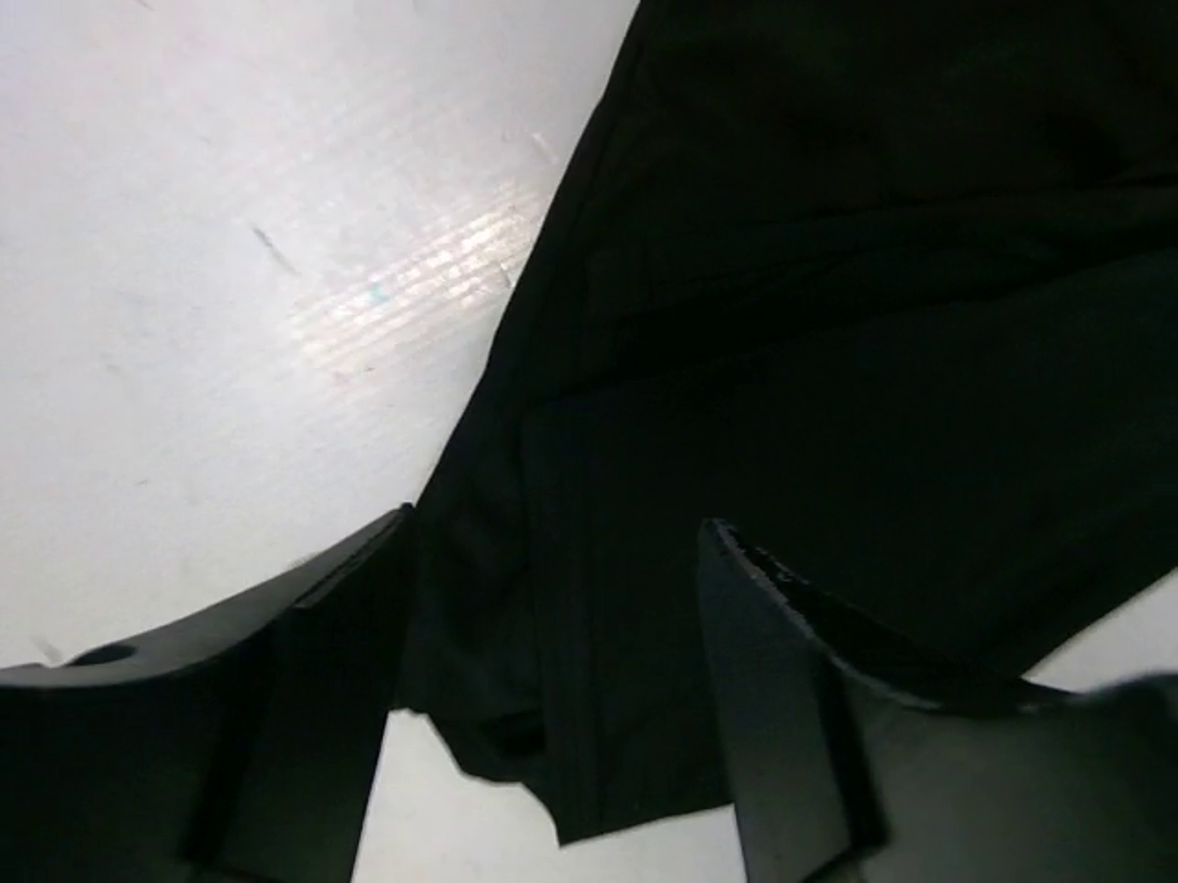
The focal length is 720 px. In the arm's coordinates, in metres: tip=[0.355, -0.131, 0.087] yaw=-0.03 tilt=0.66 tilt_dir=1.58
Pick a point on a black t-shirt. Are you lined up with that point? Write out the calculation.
Black t-shirt: pixel (840, 304)
Spot straight below the gripper: (574, 454)
Offset right in the picture ≈ 0.074 m
Offset up in the picture ≈ 0.045 m
Picture right, in the arm's axes = (cos(yaw), sin(yaw)) = (cos(-0.03), sin(-0.03)) = (1.000, -0.030)
Picture up, in the arm's axes = (-sin(yaw), cos(yaw)) = (0.030, 1.000)
Move = offset right * picture right + offset up * picture up = 0.074 * (1.000, -0.030) + 0.045 * (0.030, 1.000) = (0.075, 0.043) m
Goal = tip + move = (0.355, -0.131) + (0.075, 0.043) = (0.430, -0.088) m
Distance to move = sqrt(0.075^2 + 0.043^2) = 0.086 m
Lined up (within 0.02 m)? 0.086 >= 0.02, so no
